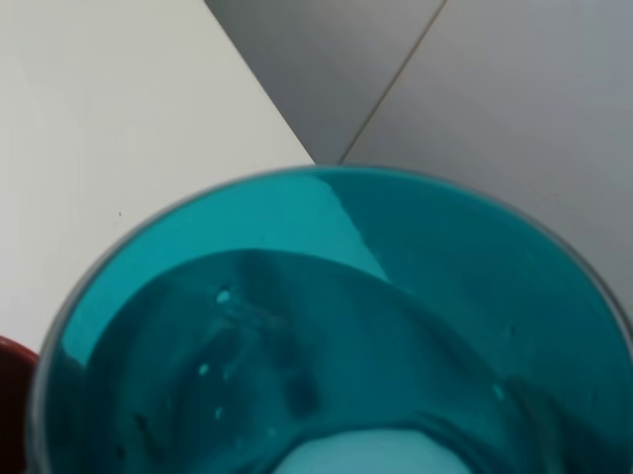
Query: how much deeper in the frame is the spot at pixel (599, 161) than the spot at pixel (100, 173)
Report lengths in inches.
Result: 3.1
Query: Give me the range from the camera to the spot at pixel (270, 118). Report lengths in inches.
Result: 18.1
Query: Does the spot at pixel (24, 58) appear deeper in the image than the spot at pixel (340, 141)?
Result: no
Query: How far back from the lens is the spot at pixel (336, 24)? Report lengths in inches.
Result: 22.1
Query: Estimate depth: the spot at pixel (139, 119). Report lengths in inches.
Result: 15.4
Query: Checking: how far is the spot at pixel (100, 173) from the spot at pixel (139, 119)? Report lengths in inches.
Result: 2.3
